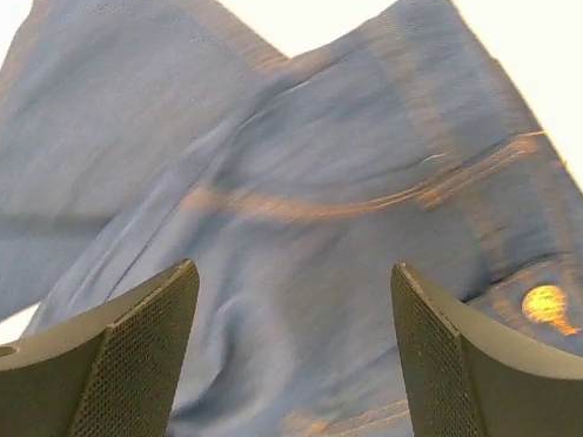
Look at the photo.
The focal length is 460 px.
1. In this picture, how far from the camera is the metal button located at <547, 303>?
approx. 268 mm
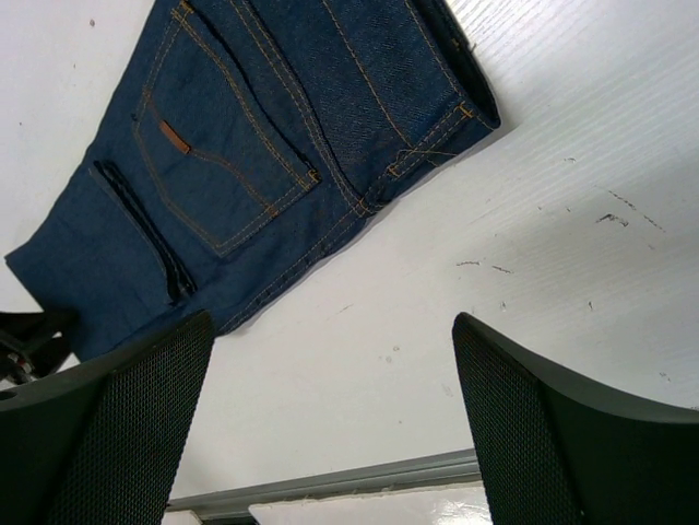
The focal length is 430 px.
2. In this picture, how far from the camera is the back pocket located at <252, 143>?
approx. 305 mm
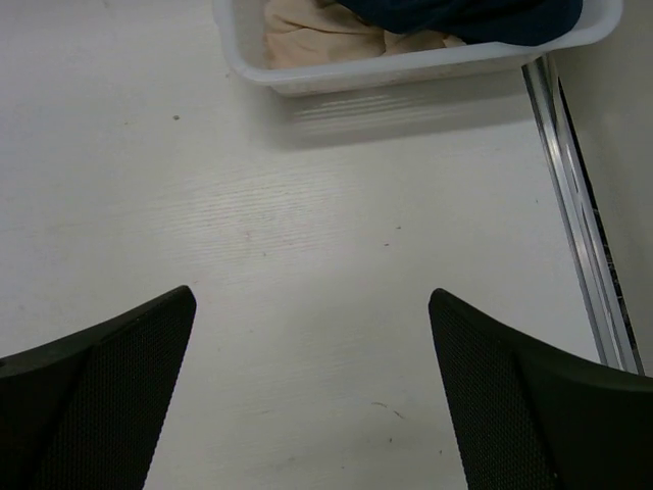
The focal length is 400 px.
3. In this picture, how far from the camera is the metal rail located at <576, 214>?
approx. 424 mm
